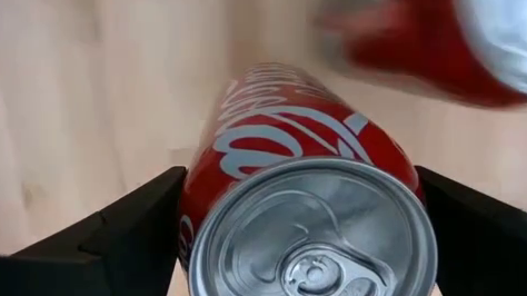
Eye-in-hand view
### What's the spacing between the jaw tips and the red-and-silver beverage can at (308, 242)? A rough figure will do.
3 cm.

